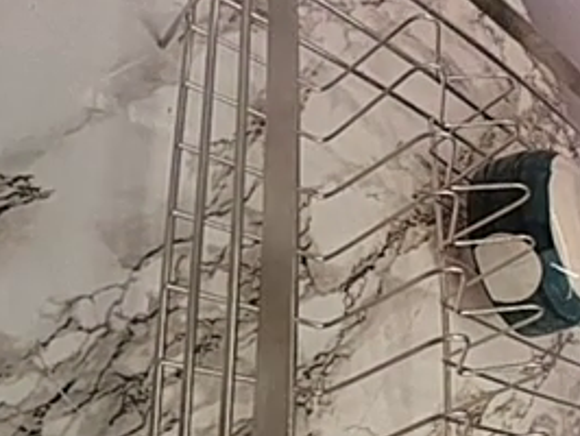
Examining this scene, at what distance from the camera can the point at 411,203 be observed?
1.437ft

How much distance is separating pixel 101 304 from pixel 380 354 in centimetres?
16.3

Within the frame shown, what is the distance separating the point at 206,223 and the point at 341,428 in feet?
0.386

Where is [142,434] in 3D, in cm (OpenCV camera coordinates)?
(-5.6, 8.3, 26.9)

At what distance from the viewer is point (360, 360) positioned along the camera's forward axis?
1.201ft

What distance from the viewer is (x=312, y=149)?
39.1cm

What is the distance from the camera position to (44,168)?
0.904 feet

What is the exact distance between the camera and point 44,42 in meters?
0.294

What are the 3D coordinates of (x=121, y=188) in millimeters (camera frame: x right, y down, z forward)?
(-69, -13, 298)

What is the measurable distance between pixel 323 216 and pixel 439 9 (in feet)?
0.837

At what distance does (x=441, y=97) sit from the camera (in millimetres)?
505

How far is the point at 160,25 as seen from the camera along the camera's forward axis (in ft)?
1.127

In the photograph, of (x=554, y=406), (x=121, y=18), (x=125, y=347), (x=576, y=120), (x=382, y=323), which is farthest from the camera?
(x=576, y=120)

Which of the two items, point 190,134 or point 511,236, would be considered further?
point 511,236

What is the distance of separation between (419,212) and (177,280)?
0.189 meters

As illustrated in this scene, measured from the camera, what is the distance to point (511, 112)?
22.92 inches

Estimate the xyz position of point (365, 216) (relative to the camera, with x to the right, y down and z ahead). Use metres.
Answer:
(0.041, -0.001, 0.403)

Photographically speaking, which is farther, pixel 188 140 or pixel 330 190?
pixel 330 190

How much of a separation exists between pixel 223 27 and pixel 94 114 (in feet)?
0.341

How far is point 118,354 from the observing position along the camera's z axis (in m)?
0.273

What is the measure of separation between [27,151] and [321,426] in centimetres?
18.1

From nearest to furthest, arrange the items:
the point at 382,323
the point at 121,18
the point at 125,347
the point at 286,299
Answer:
the point at 286,299 → the point at 125,347 → the point at 121,18 → the point at 382,323

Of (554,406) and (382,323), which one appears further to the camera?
(554,406)
